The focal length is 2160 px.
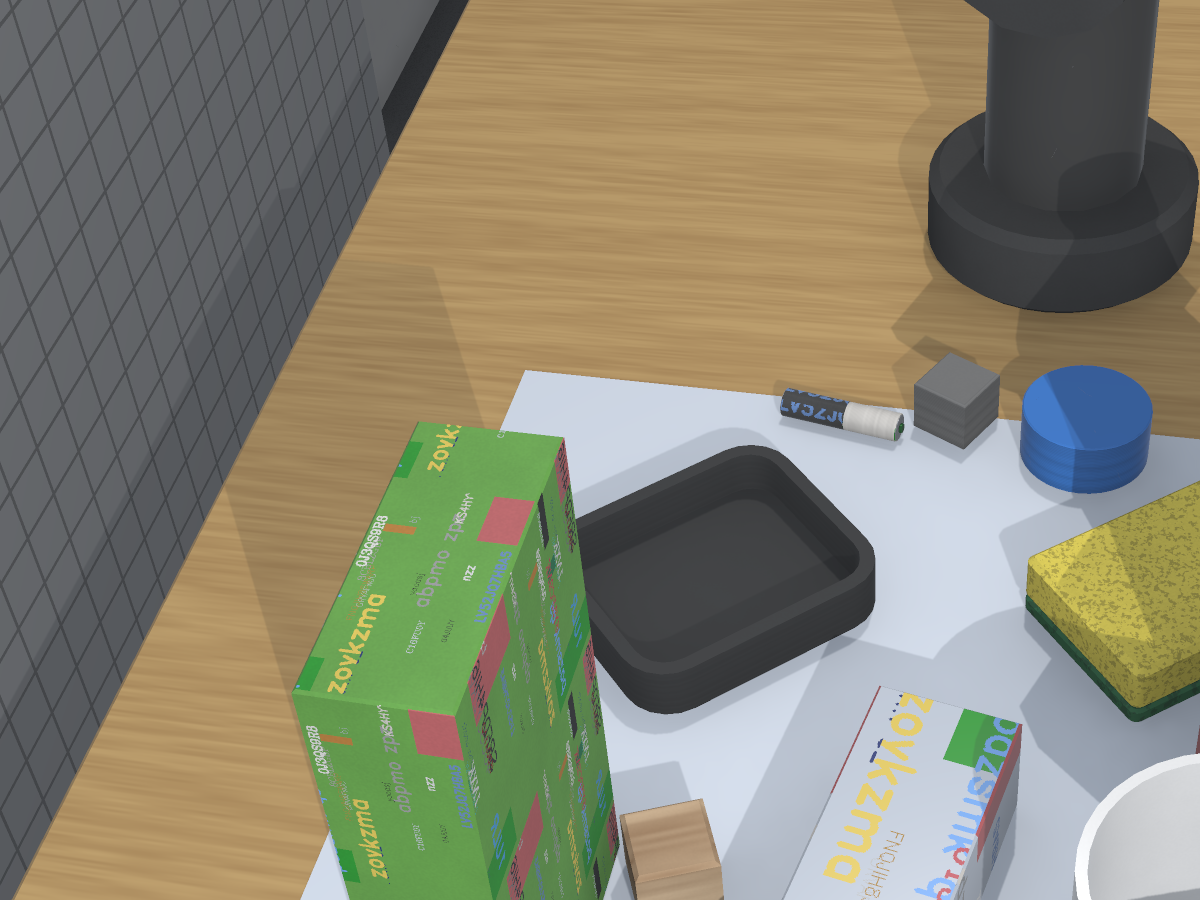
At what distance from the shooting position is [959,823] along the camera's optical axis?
60.4 centimetres

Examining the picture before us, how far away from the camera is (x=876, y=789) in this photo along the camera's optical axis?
0.615 m

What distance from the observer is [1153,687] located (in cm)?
66.4

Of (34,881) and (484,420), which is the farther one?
(484,420)

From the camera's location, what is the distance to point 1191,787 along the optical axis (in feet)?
1.798

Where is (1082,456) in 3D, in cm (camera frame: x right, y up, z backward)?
(16.5, -0.2, -73.7)

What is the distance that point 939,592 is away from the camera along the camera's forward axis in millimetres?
722

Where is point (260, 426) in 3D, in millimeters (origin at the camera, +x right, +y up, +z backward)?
(-128, 9, -815)

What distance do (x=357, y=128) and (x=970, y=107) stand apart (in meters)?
0.484

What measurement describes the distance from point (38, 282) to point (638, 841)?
0.439 m

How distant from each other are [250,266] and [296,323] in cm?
7.9

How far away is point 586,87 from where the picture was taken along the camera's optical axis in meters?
0.965

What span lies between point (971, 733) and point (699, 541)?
0.486ft

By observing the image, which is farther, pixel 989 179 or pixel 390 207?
pixel 390 207

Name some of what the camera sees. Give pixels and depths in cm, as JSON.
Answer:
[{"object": "cylinder", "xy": [1085, 429], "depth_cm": 74.2}, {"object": "box", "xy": [464, 684], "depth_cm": 48.4}]

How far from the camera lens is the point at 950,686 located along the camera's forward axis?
2.268 ft

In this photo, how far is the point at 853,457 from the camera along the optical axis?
773 millimetres

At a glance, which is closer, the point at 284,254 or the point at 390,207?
the point at 390,207
